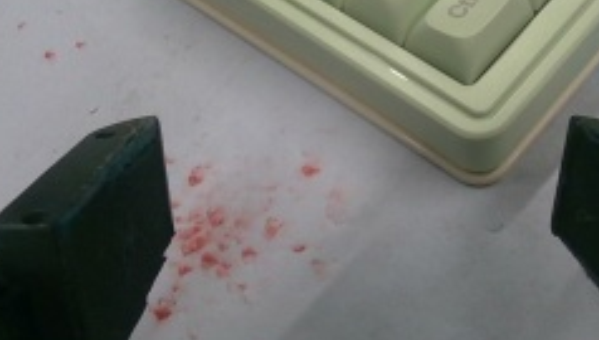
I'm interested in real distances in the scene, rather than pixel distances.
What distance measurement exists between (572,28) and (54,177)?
0.10 meters

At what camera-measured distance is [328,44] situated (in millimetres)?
127

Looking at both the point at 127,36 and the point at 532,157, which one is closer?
the point at 532,157

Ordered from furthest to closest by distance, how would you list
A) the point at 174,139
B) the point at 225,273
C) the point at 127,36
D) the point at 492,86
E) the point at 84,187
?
the point at 127,36 → the point at 174,139 → the point at 225,273 → the point at 492,86 → the point at 84,187

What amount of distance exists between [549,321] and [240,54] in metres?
0.11

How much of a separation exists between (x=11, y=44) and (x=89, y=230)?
0.506ft

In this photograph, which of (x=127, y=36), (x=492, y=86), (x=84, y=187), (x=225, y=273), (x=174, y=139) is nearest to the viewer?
(x=84, y=187)

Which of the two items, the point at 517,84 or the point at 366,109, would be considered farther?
the point at 366,109

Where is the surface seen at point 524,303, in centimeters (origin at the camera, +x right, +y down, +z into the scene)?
(4.7, 2.8, 10.9)

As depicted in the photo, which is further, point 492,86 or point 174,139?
point 174,139

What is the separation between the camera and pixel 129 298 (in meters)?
0.09

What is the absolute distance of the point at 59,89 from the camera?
0.18 m

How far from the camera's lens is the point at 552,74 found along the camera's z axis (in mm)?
110

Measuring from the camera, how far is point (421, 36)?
11.5 centimetres

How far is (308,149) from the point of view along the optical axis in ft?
0.47

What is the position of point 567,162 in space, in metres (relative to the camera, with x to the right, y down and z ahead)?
(0.048, -0.001, 0.094)

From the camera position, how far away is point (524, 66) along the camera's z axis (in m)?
0.11

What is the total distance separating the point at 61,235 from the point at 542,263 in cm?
9.2

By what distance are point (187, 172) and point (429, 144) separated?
0.07 metres

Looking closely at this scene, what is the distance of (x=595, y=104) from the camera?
0.406ft

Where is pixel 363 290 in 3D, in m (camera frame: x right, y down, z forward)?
(0.015, 0.027, 0.121)

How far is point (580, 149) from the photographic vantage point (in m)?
0.09

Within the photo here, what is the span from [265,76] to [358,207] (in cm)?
5.1
